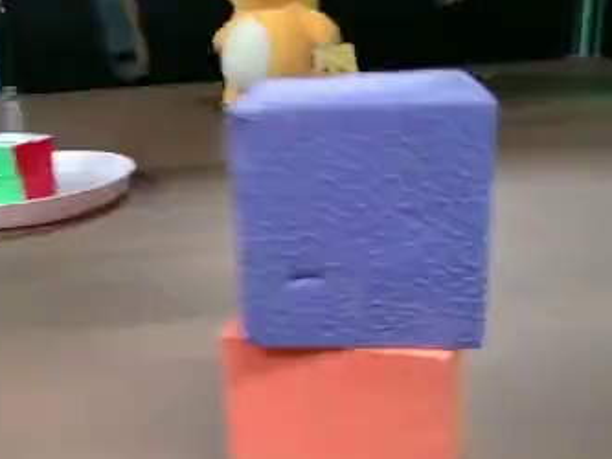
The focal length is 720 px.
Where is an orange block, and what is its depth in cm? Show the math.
Location: (340, 432)
Edges: (226, 426), (460, 458)
Span in the image = sqrt((460 - 226)^2 + (458 - 426)^2) = 236 px
Real span: about 6.4 cm
Depth = focal length * real span / span in the image = 720 * 6.4 / 236 = 19.5 cm
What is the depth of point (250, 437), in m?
0.200
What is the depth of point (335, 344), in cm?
18.0
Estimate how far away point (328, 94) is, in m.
0.166
